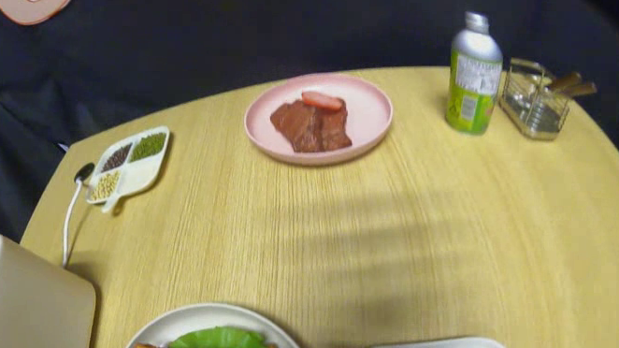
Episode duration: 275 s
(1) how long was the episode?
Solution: The episode lasted 275 s.
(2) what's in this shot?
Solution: A light wood table with a pink plate of reddish-brown food, a divided white dish of beans or grains, a silver and green bottle, a small wire basket, and a partly visible plate with something leafy on it.
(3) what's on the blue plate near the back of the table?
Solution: That plate is pink, not blue, and it has reddish-brown meat-like pieces on it.
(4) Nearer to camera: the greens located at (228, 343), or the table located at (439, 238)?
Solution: The greens
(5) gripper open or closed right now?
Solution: Can't tell, gripper jaws aren't clearly visible
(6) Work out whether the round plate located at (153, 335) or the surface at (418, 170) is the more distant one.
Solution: The surface at (418, 170)
